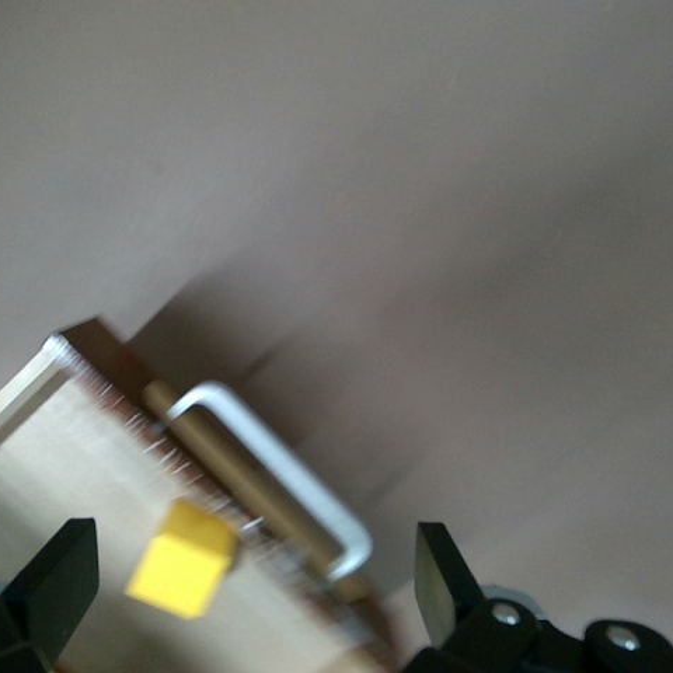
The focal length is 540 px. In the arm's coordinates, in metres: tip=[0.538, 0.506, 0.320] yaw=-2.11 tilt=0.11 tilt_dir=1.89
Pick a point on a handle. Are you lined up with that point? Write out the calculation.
Handle: at (212, 396)
Where the gripper would land: (308, 332)
Error right in the picture ≈ -0.055 m
Error up in the picture ≈ -0.013 m
Picture right, in the arm's axes = (cos(yaw), sin(yaw)) = (cos(-2.11), sin(-2.11)) = (-0.513, -0.858)
Picture up, in the arm's axes = (-sin(yaw), cos(yaw)) = (0.858, -0.513)
Move = error right * picture right + error up * picture up = -0.055 * (-0.513, -0.858) + (-0.013) * (0.858, -0.513) = (0.017, 0.054) m
Goal = tip + move = (0.538, 0.506) + (0.017, 0.054) = (0.555, 0.560) m
Distance to move = sqrt(0.017^2 + 0.054^2) = 0.057 m
Lined up (within 0.02 m)? 0.057 >= 0.02, so no
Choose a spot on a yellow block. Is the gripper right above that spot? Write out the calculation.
Yellow block: at (184, 567)
Where the gripper would land: (308, 332)
Error right in the picture ≈ -0.076 m
Error up in the picture ≈ -0.126 m
Picture right, in the arm's axes = (cos(yaw), sin(yaw)) = (cos(-2.11), sin(-2.11)) = (-0.513, -0.858)
Picture up, in the arm's axes = (-sin(yaw), cos(yaw)) = (0.858, -0.513)
Move = error right * picture right + error up * picture up = -0.076 * (-0.513, -0.858) + (-0.126) * (0.858, -0.513) = (-0.069, 0.130) m
Goal = tip + move = (0.538, 0.506) + (-0.069, 0.130) = (0.469, 0.636) m
Distance to move = sqrt((-0.069)^2 + 0.130^2) = 0.147 m
Lined up (within 0.02 m)? 0.147 >= 0.02, so no
